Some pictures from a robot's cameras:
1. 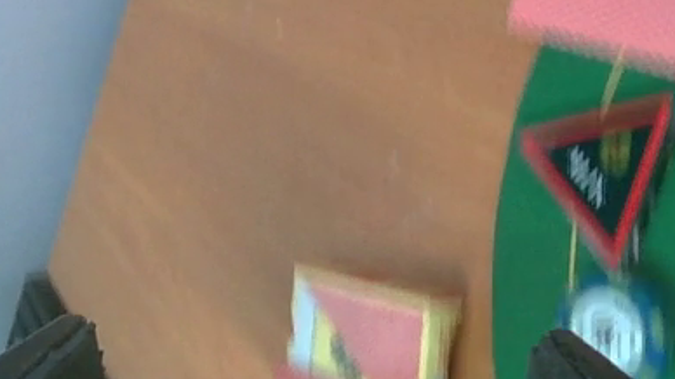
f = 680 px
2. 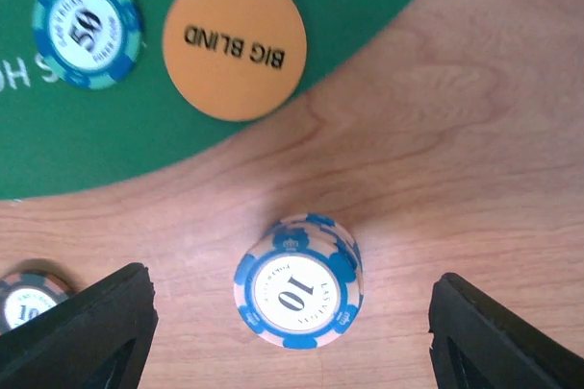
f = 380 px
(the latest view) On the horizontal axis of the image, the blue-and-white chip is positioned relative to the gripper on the left.
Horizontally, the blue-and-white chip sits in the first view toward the right.
